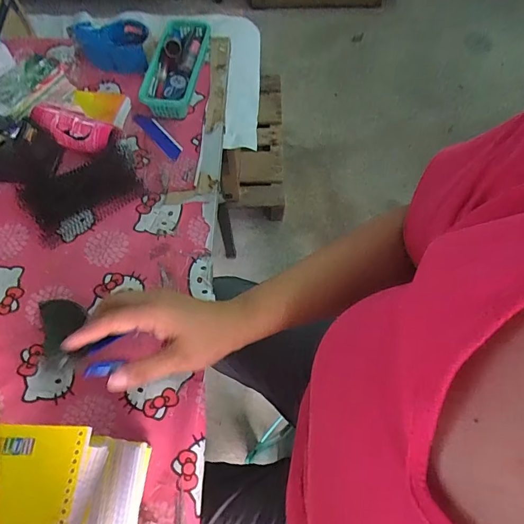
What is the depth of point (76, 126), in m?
0.672
